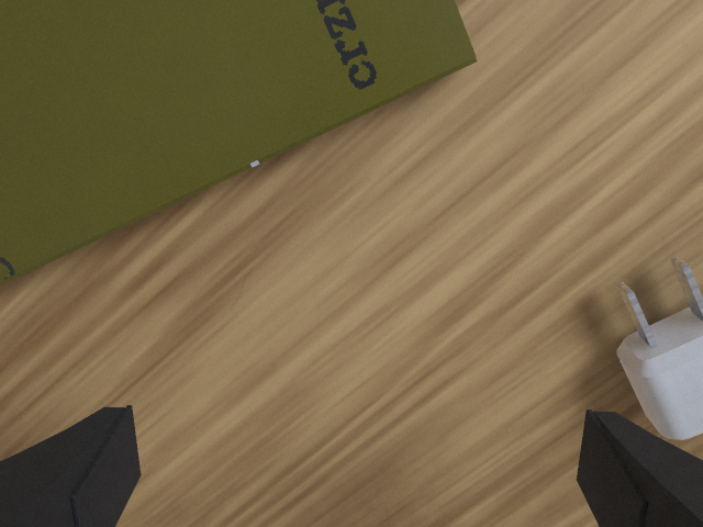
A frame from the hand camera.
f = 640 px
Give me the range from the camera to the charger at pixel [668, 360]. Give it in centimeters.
approximately 14.0 centimeters
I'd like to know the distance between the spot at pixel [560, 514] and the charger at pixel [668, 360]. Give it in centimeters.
approximately 5.9 centimeters
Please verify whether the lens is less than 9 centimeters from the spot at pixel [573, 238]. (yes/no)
no
